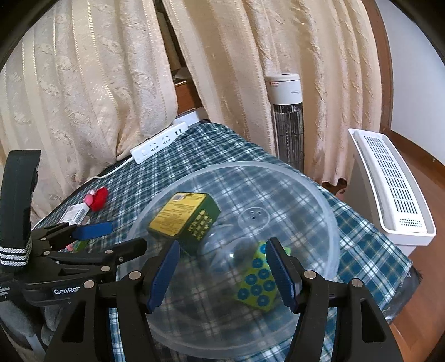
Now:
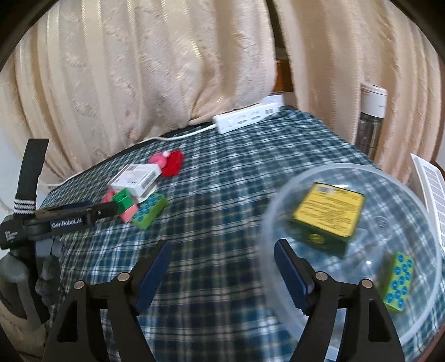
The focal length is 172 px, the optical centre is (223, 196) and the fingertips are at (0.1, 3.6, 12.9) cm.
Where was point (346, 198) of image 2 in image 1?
[191, 200]
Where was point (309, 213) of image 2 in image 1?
[158, 221]
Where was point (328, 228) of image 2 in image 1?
[165, 230]
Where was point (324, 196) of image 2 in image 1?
[174, 203]
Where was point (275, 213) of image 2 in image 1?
[138, 227]
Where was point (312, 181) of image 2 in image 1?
[175, 192]
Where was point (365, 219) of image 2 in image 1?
[234, 214]
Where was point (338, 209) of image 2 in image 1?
[178, 213]
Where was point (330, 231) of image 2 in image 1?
[166, 233]
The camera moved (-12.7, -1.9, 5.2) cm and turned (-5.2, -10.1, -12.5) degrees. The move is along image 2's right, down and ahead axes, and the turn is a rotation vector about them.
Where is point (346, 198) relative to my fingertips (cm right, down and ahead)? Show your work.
Same point in image 1: (191, 200)
Lens distortion: too large to triangulate
Estimated depth ≈ 14.2 cm
Right of the camera ≈ 12.6 cm
Down from the camera ≈ 0.2 cm
From the fingertips = (right, down, depth) − fingertips = (12.6, 0.2, 14.2) − (0.1, 3.6, 12.9) = (12.5, -3.4, 1.3) cm
Is that point where the fingertips would close? no
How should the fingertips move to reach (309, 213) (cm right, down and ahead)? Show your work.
Same point in image 1: (158, 221)
Lens distortion: too large to triangulate
Estimated depth ≈ 15.0 cm
Right of the camera ≈ 8.2 cm
Down from the camera ≈ 1.6 cm
From the fingertips = (right, down, depth) − fingertips = (8.2, 1.6, 15.0) − (0.1, 3.6, 12.9) = (8.1, -2.0, 2.1) cm
Is that point where the fingertips would close? no
